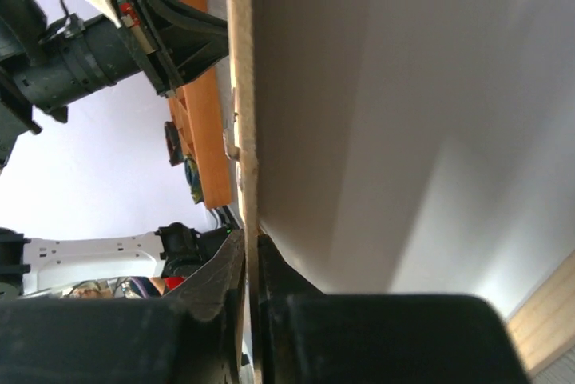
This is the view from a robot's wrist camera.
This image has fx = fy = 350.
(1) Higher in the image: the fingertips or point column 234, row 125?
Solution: point column 234, row 125
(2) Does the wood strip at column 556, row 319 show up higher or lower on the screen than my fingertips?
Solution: lower
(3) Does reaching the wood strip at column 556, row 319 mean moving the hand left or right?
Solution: right
